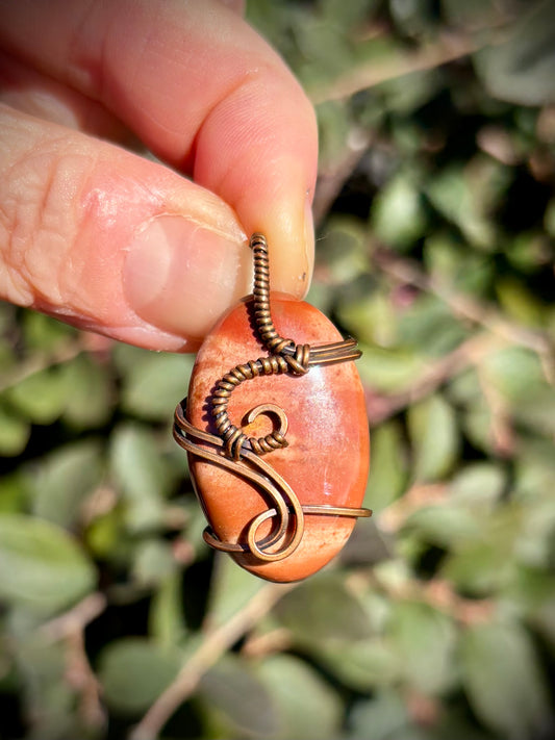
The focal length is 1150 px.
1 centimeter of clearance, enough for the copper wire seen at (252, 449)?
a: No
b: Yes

a

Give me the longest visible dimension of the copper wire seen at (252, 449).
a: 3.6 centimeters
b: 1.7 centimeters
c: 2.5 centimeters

a

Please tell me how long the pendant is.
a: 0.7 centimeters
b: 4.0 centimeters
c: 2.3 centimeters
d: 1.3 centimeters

b

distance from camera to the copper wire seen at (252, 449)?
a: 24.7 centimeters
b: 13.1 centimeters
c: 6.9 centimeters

b

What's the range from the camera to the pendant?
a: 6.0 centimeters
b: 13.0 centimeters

b

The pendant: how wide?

2.2 centimeters.

